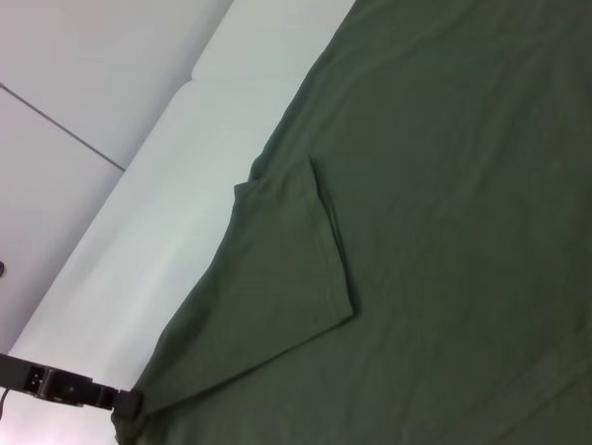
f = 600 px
Comparing the surface at (153, 356) and the surface at (199, 22), the more distant object is the surface at (199, 22).
As for the surface at (141, 83) and the surface at (217, 135), the farther away is the surface at (141, 83).
The camera depth at the surface at (185, 221) is 65cm.
Measured from the camera, the surface at (474, 159) is 42cm away.
The actual distance between the surface at (199, 22) and the surface at (185, 221) is close to 37cm.
The surface at (361, 21) and the surface at (217, 135) sit about 21cm from each other.
A string stretched from the surface at (141, 83) to the surface at (153, 356) would measure 45cm.
